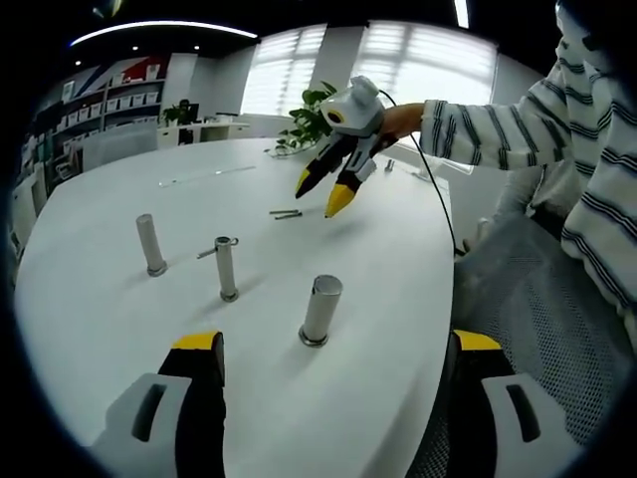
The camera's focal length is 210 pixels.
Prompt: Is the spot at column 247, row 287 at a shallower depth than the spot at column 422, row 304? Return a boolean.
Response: True

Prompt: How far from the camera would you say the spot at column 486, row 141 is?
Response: 24.1 cm

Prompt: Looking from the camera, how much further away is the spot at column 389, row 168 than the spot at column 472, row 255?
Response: 71.7 cm

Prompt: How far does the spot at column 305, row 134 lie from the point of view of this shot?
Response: 77.3 cm

